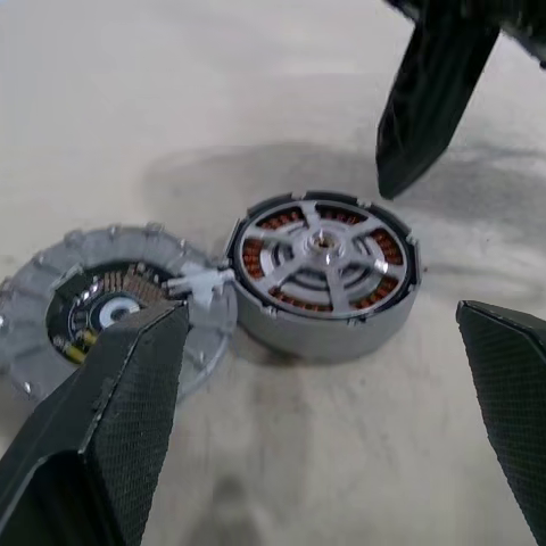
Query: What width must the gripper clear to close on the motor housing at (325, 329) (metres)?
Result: Around 0.078 m
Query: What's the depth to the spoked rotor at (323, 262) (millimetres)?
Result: Around 195 mm
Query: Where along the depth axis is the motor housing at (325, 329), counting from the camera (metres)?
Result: Around 0.177 m
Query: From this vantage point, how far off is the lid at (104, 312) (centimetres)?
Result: Around 16.3 cm
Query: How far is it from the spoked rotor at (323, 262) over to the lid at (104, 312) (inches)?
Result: Around 3.6 in
